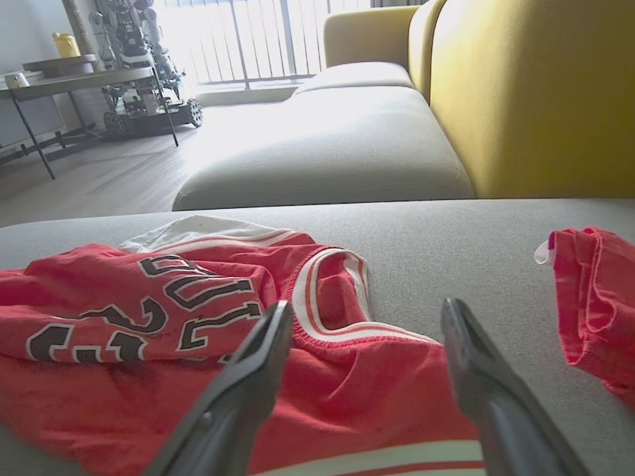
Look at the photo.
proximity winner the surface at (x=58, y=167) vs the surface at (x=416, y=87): the surface at (x=416, y=87)
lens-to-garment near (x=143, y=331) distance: 26 centimeters
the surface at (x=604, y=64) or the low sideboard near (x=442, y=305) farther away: not in the image
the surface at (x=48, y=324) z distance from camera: 26 centimeters
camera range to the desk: 215 centimeters
